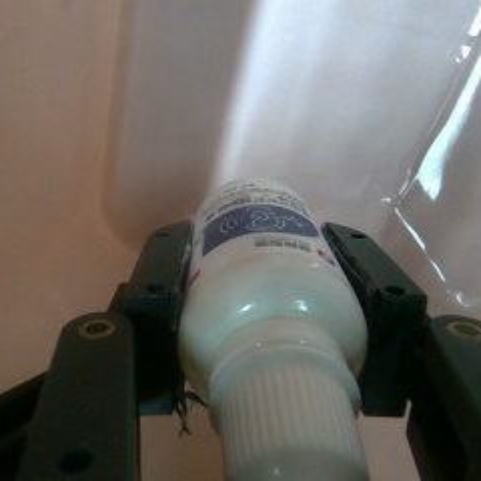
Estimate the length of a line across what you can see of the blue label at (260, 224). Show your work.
Actual size ≈ 2.0 cm
Edges: (206, 233), (305, 217)
Size in the image = sqrt((305 - 206)^2 + (233 - 217)^2) = 100 px
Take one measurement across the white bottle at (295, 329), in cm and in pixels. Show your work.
Actual size ≈ 3.1 cm
Edges: (181, 331), (365, 328)
Size in the image = sqrt((365 - 181)^2 + (331 - 328)^2) = 184 px
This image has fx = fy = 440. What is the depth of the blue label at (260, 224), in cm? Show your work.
Depth = focal length * actual size / size in the image = 440 * 2.0 / 100 = 8.8 cm
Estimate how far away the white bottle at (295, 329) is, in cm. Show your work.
Depth = focal length * actual size / size in the image = 440 * 3.1 / 184 = 7.4 cm
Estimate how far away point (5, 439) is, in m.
0.065
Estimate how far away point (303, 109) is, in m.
0.128
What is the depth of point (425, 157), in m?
0.131
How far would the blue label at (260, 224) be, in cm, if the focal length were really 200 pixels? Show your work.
Depth = focal length * actual size / size in the image = 200 * 2.0 / 100 = 4.0 cm
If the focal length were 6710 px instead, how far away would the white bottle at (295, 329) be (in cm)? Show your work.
Depth = focal length * actual size / size in the image = 6710 * 3.1 / 184 = 113.0 cm
